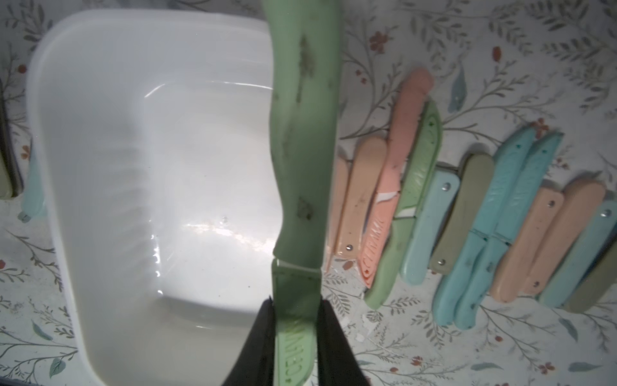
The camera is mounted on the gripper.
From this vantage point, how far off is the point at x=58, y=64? 11.3 cm
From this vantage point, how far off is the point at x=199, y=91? 16.7 cm
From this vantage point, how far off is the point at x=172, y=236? 19.4 cm
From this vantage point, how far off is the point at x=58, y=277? 21.6 cm
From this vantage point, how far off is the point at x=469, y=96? 16.3 cm
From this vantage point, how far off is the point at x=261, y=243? 19.5 cm
